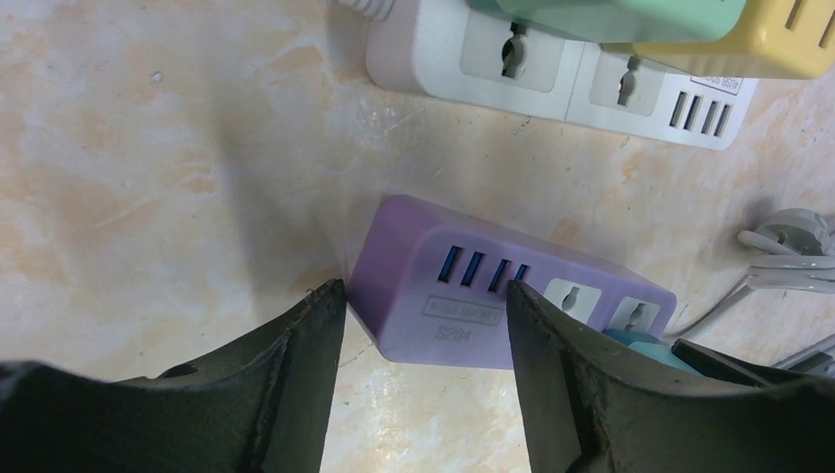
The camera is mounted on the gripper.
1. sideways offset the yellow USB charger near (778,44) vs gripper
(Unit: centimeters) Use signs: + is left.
-8.0
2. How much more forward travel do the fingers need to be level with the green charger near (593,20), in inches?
0.5
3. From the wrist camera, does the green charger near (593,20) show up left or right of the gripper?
right
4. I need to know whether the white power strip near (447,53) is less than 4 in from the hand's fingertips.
Yes.
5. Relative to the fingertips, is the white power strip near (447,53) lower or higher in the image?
Higher.
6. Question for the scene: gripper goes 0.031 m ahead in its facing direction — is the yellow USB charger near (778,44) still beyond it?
No.
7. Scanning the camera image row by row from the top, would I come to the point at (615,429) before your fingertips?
No.
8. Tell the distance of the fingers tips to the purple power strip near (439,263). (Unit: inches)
0.9
